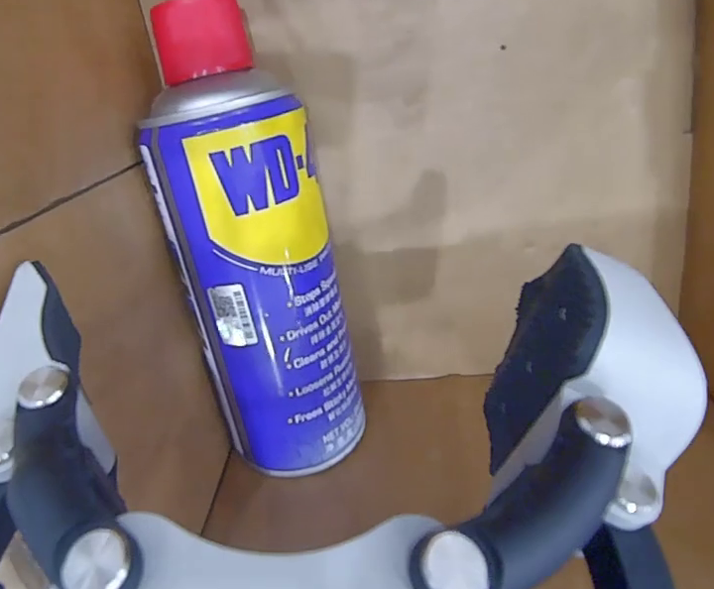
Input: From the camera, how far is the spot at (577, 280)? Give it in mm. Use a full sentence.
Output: The distance from the camera to the spot at (577, 280) comes out to 88 mm.
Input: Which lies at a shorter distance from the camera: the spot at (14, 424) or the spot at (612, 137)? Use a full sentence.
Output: In the depth comparison of the spot at (14, 424) and the spot at (612, 137), the closer one is the spot at (14, 424).
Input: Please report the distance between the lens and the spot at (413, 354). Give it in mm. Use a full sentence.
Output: Relative to the camera, the spot at (413, 354) sits at a depth of 258 mm.
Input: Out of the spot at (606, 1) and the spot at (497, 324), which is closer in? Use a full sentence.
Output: Checking the spot at (606, 1) against the spot at (497, 324), the one with less depth is the spot at (606, 1).
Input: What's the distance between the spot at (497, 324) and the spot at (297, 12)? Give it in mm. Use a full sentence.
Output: From the spot at (497, 324) to the spot at (297, 12) it is 175 mm.
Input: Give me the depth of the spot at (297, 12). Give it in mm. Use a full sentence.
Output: The spot at (297, 12) is at a depth of 182 mm.
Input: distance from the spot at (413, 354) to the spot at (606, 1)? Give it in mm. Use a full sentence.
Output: Between the spot at (413, 354) and the spot at (606, 1), the distance is 180 mm.
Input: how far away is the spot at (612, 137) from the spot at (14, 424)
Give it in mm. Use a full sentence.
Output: The Euclidean distance from the spot at (14, 424) to the spot at (612, 137) measures 227 mm.
